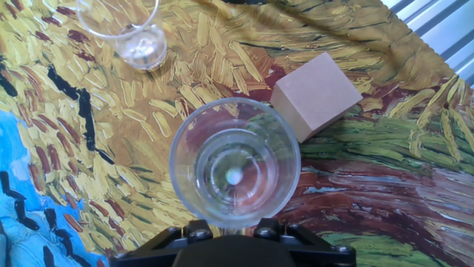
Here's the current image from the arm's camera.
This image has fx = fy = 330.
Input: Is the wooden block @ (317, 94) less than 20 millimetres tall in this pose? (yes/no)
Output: no
